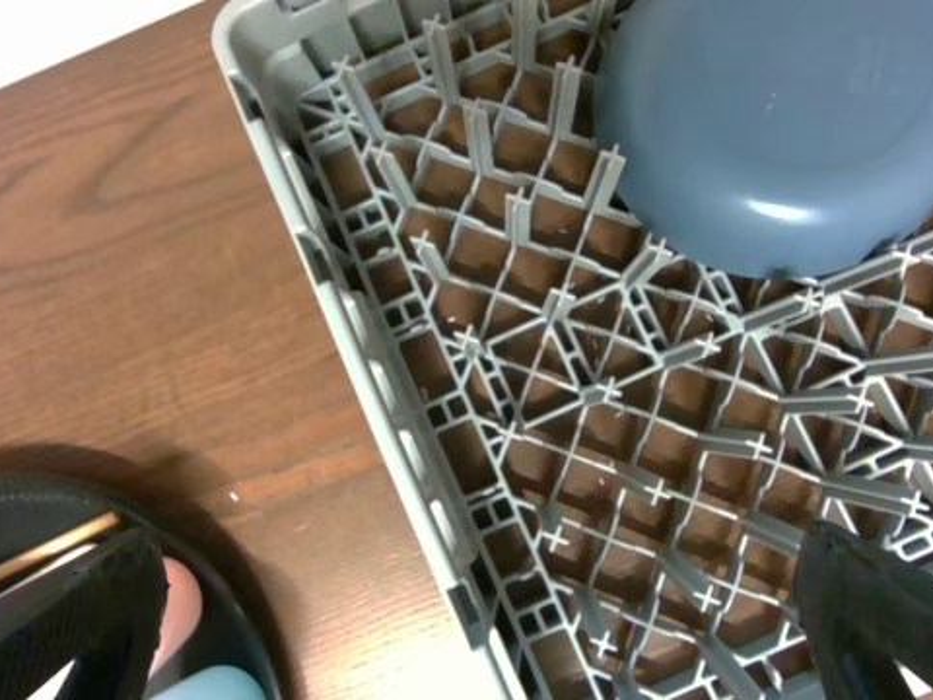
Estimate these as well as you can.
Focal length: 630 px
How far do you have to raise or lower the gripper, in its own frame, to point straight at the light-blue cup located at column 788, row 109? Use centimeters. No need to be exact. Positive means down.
-5
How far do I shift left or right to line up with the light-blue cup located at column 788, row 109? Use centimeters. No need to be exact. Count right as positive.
15
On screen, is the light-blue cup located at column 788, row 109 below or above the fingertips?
above
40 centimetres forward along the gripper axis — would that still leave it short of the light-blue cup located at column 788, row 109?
nope
